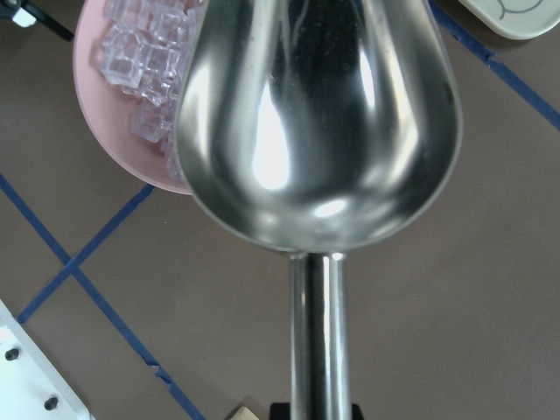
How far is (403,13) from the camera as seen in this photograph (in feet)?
0.424

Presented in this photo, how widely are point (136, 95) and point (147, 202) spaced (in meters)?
0.107

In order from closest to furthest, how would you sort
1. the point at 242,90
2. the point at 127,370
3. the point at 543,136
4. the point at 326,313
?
1. the point at 326,313
2. the point at 242,90
3. the point at 543,136
4. the point at 127,370

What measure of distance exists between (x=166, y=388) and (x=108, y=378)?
58mm

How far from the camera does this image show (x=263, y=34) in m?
0.126

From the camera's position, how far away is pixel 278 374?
35.5cm

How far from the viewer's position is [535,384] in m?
0.323

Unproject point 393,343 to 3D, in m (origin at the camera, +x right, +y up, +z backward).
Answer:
(0.094, -0.114, -0.341)

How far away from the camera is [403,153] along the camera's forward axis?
0.418ft

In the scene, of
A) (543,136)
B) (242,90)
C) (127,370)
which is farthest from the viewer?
(127,370)

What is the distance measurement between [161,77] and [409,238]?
0.238 m

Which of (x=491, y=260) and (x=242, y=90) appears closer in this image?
(x=242, y=90)

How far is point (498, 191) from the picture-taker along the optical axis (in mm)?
331

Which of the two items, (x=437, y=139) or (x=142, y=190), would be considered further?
(x=142, y=190)

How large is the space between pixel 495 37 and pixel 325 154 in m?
0.294

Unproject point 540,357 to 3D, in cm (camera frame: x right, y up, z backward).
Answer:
(20.8, -11.9, -32.3)

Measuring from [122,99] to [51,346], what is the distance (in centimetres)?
25.2

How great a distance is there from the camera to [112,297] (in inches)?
15.04

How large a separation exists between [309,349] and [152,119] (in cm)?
25.7

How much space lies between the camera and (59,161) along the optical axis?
1.292 ft

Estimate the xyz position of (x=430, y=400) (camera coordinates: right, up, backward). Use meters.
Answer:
(0.123, -0.159, -0.335)

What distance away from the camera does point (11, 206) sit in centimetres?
40.1
